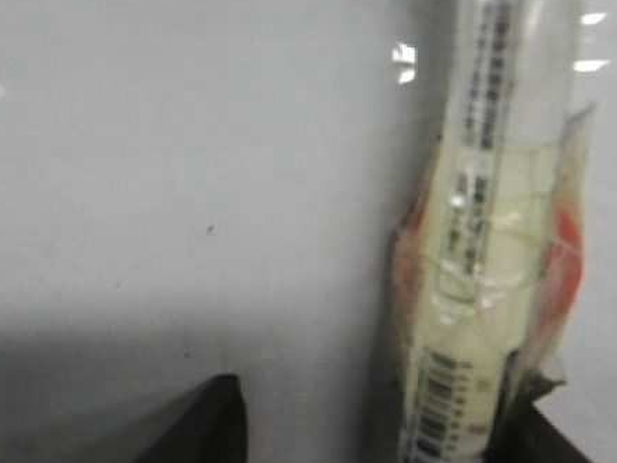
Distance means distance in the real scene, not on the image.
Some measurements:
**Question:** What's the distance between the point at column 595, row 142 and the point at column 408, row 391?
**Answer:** 0.048 m

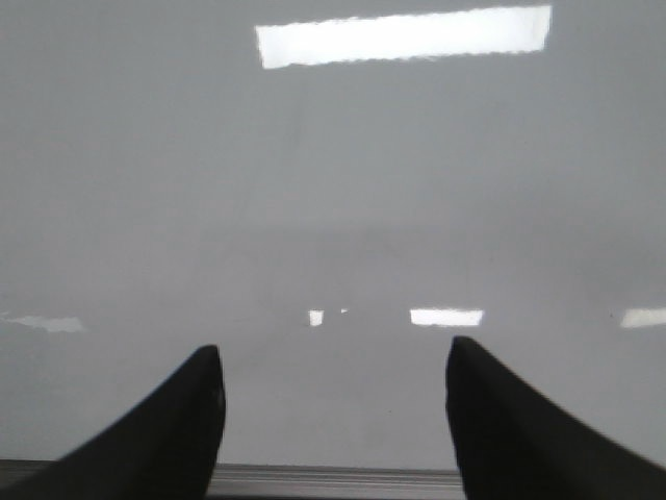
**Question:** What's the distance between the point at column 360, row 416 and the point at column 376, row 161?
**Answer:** 0.160 m

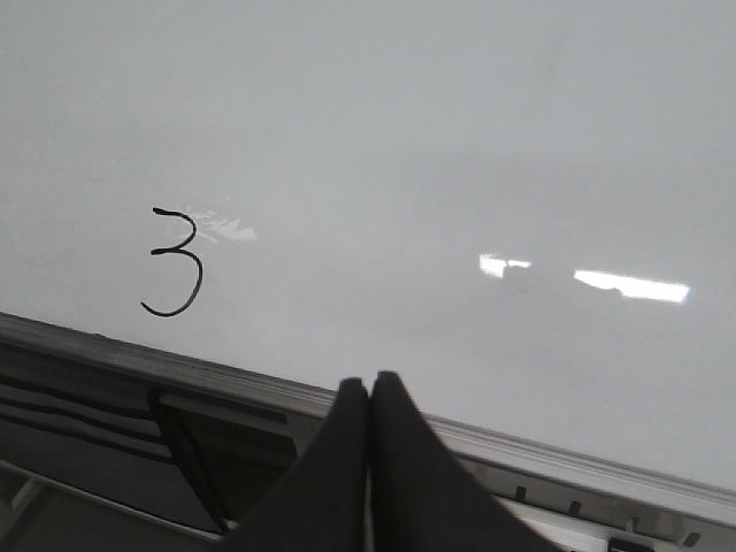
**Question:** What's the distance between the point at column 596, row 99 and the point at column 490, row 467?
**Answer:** 0.219 m

